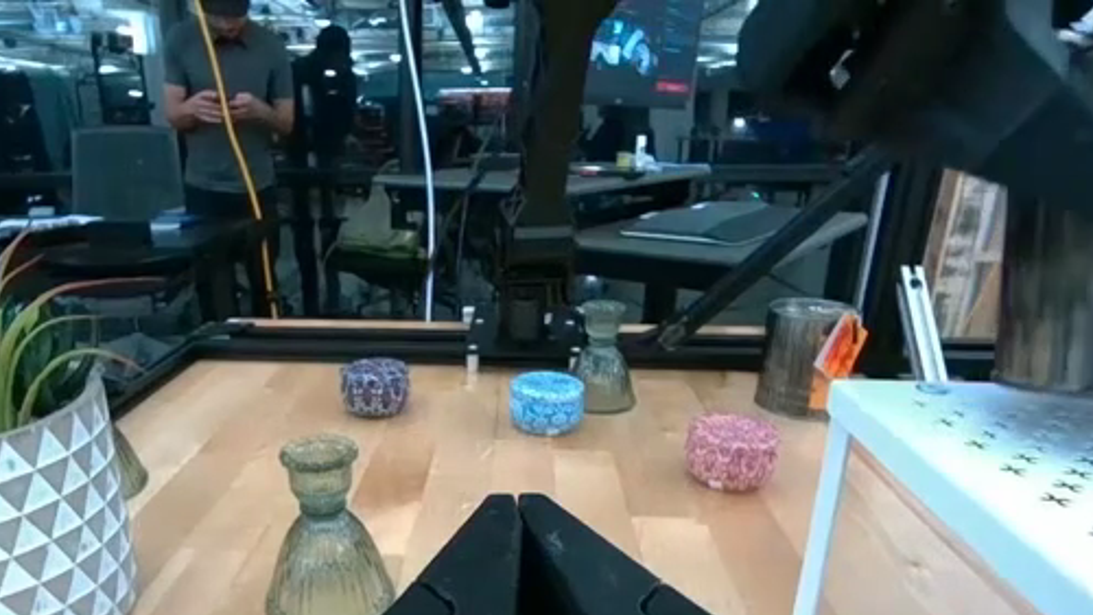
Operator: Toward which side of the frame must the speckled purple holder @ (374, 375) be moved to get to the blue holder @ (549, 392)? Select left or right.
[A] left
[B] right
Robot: [B]
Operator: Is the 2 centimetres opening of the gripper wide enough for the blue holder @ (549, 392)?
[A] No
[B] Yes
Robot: [A]
